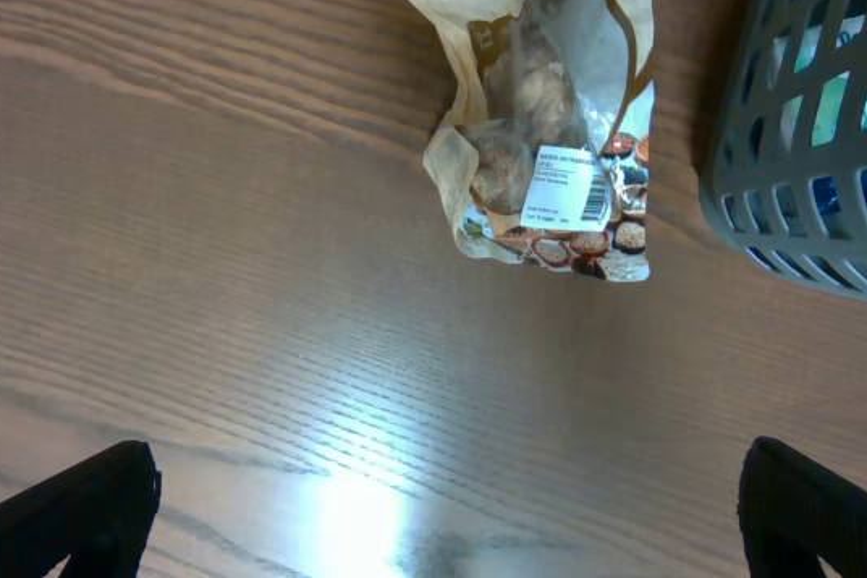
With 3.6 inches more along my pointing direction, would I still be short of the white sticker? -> Yes
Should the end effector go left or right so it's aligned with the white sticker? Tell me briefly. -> My answer: right.
